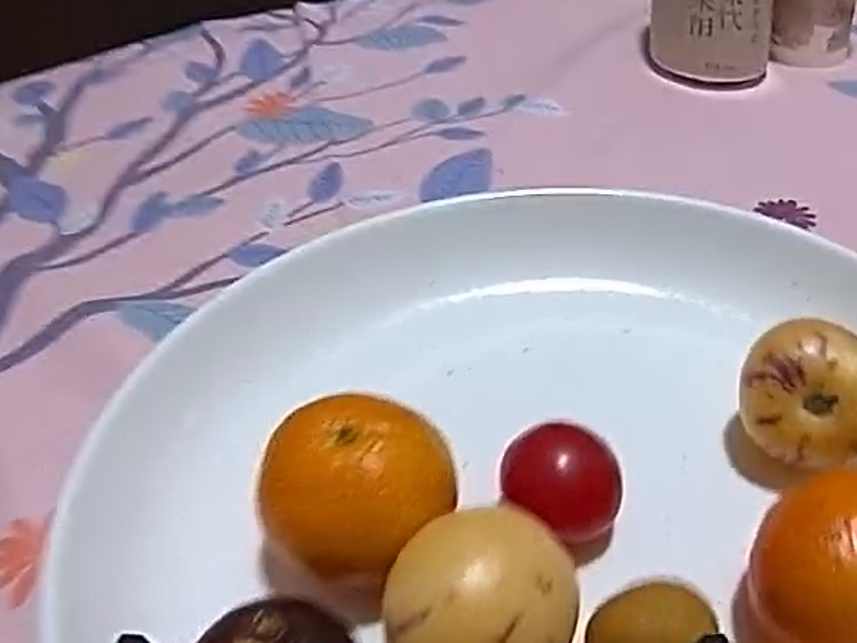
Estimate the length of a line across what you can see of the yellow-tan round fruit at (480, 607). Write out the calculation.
Real size: about 4.0 cm
Endpoints: (382, 607), (578, 607)
Size in pixels = 578 - 382 = 196 px
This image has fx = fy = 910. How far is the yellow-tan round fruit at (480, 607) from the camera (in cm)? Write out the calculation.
Distance = focal length * real size / size in pixels = 910 * 4.0 / 196 = 18.6 cm
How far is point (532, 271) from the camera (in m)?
0.289
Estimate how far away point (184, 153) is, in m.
0.414
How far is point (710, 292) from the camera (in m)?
0.278
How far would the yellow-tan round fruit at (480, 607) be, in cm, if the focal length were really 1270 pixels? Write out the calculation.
Distance = focal length * real size / size in pixels = 1270 * 4.0 / 196 = 25.9 cm
